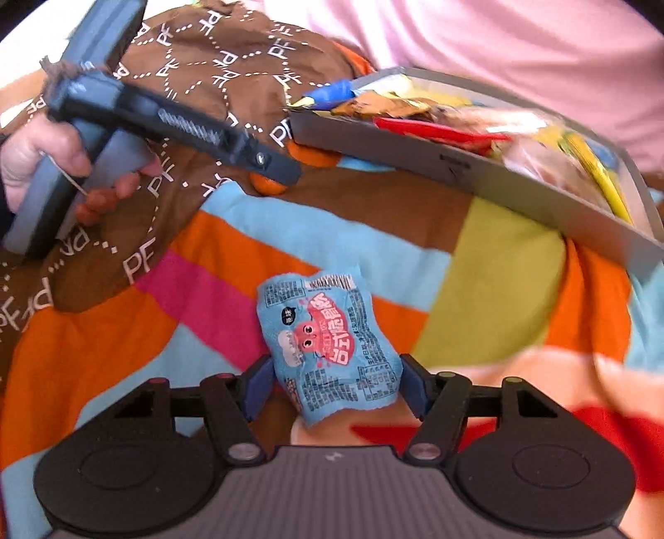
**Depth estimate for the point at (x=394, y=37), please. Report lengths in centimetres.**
34.6 cm

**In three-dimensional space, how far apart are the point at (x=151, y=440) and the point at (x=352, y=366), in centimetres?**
8.5 cm

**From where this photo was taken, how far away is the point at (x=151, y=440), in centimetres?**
5.2 cm

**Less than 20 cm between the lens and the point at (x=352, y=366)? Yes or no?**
Yes

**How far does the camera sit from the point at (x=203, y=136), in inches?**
5.3 in

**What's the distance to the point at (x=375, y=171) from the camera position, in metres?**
0.251 m

